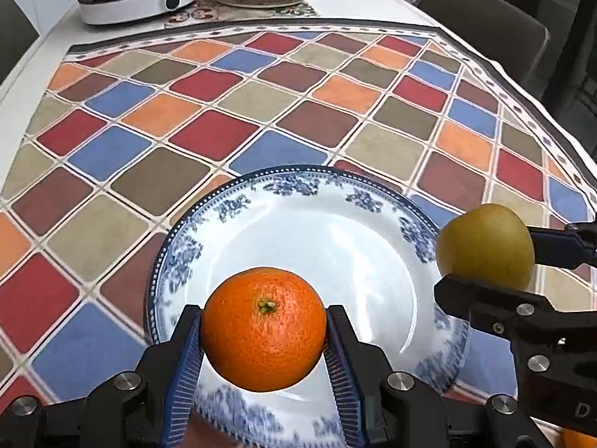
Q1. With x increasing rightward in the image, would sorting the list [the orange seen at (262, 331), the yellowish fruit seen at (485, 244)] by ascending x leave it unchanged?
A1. yes

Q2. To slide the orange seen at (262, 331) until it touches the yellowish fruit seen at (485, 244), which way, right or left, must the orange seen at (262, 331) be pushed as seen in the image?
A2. right

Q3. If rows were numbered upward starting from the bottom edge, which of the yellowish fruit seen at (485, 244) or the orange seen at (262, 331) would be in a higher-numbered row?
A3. the yellowish fruit

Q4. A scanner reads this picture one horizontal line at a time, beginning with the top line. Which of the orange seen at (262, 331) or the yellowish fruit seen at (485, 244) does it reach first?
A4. the yellowish fruit

